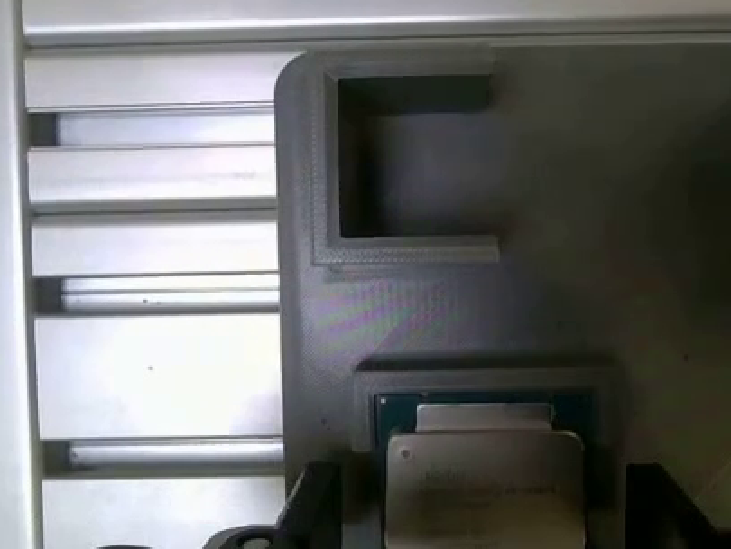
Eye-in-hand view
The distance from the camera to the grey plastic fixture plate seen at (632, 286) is 15.6 centimetres.
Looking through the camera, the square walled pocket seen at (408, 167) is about 16.1 centimetres away.
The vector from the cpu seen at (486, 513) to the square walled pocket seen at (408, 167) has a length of 7.7 centimetres.
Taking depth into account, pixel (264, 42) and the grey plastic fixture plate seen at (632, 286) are 10.3 centimetres apart.
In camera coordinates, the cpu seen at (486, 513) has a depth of 14.7 centimetres.
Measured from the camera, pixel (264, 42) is 16.9 centimetres away.
